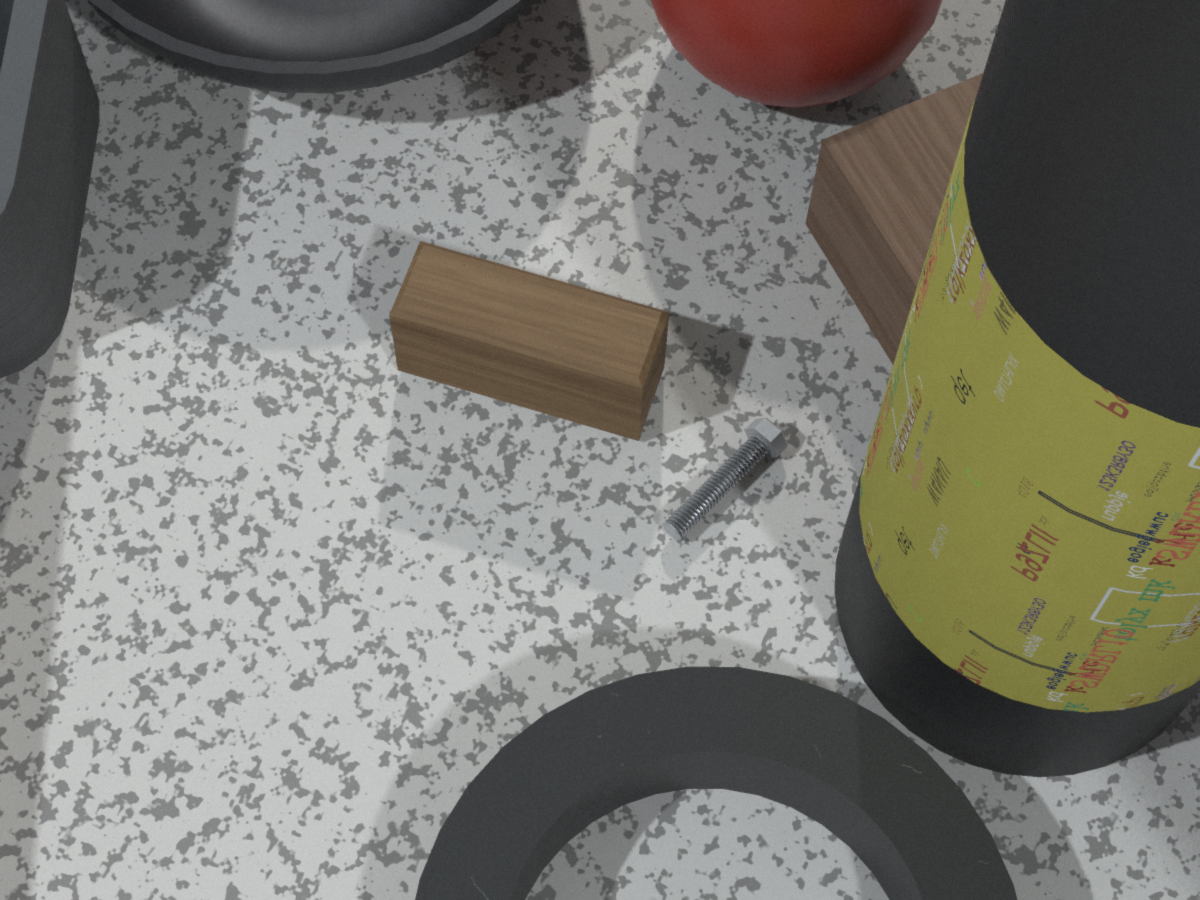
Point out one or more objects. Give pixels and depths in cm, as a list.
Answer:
- bolt (727, 475): 42.2 cm

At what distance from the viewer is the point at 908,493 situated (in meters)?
0.342

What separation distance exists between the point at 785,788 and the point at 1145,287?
0.550 feet

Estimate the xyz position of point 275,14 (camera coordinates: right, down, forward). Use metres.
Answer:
(-0.073, -0.098, 0.472)

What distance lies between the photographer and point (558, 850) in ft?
1.290

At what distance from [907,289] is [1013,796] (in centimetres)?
10.1

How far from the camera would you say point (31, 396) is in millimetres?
434

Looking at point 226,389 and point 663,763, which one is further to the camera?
point 226,389

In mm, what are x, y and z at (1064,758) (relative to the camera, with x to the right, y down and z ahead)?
(87, 58, 392)

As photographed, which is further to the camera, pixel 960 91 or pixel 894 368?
pixel 960 91

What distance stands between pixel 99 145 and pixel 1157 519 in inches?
10.41

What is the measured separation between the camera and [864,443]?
0.432 metres

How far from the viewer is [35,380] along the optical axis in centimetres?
43.6

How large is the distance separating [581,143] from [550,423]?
0.070 metres

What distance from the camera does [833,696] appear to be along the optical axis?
38.3 cm

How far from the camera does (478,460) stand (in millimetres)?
429

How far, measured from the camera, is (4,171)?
0.400 m

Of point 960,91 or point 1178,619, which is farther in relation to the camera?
point 960,91
